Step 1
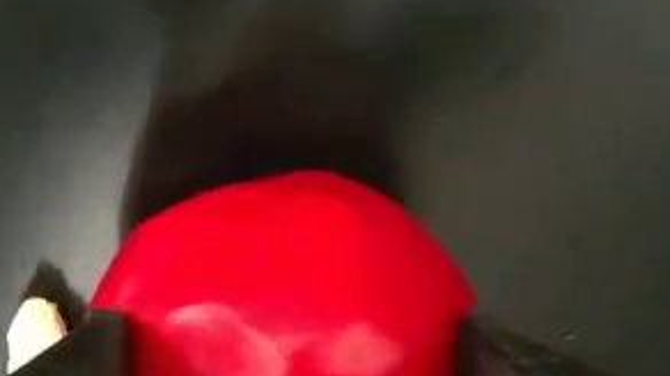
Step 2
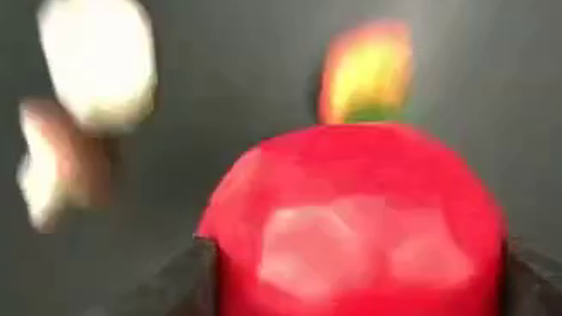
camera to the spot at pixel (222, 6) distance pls I'd estimate 9.1 in.
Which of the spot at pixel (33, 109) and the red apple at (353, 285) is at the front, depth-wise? The nearer one is the red apple at (353, 285).
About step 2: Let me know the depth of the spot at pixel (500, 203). The depth is 9.5 in.
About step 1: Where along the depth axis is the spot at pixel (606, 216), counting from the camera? It's roughly 6.3 in from the lens.
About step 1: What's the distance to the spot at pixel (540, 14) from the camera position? Around 5.5 in.
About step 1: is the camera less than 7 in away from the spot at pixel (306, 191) yep
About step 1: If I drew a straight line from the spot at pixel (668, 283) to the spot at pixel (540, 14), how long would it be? roughly 2.7 in
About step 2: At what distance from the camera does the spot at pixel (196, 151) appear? 9.1 in or so.
